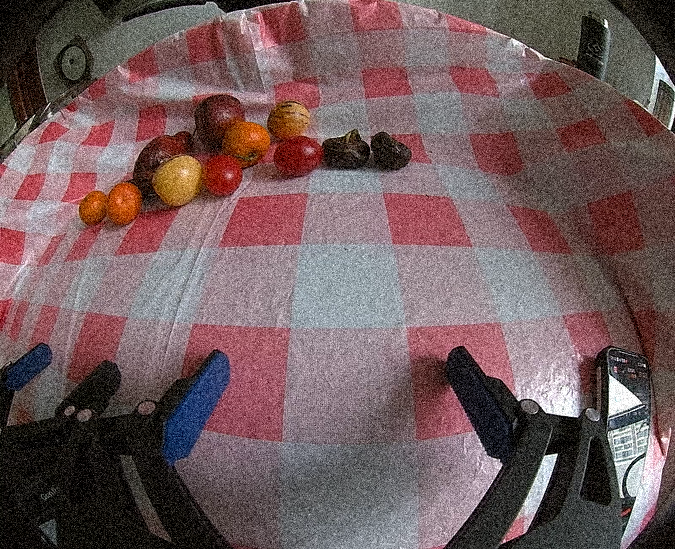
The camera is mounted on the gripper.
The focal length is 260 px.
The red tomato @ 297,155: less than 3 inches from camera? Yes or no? no
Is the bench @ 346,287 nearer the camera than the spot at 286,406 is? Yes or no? no
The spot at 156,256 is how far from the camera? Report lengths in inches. 6.2 inches
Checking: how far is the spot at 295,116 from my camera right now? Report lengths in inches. 8.8 inches
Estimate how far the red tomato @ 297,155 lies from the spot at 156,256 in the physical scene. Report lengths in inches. 5.2 inches
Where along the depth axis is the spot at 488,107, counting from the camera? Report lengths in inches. 8.6 inches
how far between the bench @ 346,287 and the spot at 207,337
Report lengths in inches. 3.1 inches
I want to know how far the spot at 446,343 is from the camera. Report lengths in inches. 4.7 inches
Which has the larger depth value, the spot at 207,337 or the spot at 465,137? the spot at 465,137
